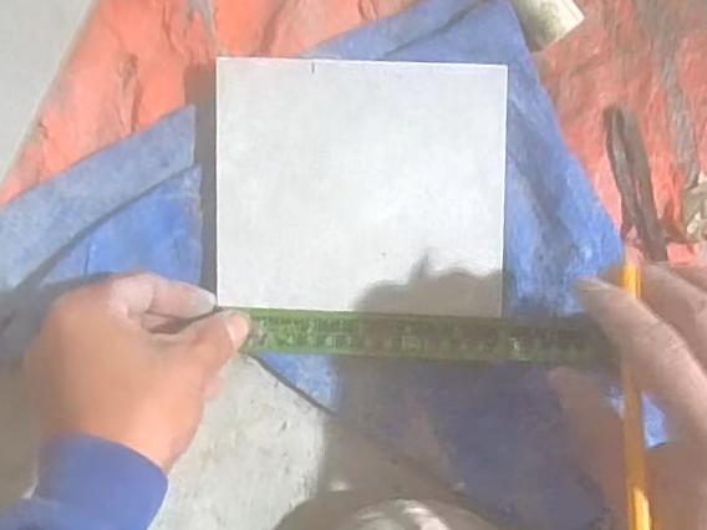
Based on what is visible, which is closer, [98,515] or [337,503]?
[98,515]

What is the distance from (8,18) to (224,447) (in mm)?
242

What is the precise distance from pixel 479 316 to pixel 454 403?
0.160ft

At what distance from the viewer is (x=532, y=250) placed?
396 mm

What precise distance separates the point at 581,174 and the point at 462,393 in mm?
131

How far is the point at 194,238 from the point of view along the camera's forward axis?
382 millimetres

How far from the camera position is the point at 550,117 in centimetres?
38.8

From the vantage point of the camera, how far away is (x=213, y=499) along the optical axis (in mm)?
397

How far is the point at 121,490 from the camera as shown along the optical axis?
10.81 inches

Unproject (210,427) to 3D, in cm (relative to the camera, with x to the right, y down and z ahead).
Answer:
(-7.6, 8.7, 39.5)

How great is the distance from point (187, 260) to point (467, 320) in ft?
0.487

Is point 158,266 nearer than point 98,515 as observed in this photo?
No

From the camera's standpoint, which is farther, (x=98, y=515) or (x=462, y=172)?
(x=462, y=172)

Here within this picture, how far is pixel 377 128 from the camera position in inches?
14.76

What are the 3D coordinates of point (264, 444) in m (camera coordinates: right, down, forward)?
(-0.048, 0.097, 0.397)

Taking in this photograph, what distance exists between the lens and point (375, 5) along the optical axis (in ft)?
1.272

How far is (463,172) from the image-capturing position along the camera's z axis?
1.250 feet

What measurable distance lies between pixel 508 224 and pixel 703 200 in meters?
0.112

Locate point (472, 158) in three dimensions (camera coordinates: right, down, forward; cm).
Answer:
(6.1, -5.5, 38.1)

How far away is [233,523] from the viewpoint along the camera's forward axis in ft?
1.304

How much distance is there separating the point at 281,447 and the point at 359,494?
49mm
